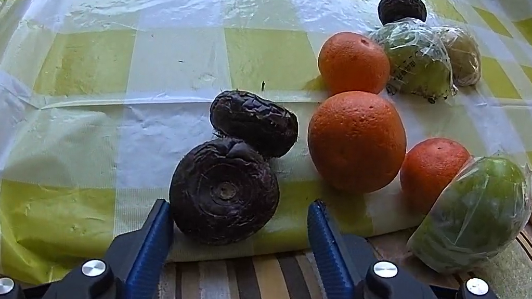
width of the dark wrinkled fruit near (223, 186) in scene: 4 cm
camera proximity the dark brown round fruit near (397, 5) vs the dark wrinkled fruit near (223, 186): the dark wrinkled fruit
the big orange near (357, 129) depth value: 12 cm
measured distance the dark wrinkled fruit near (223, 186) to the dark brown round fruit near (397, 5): 19 cm
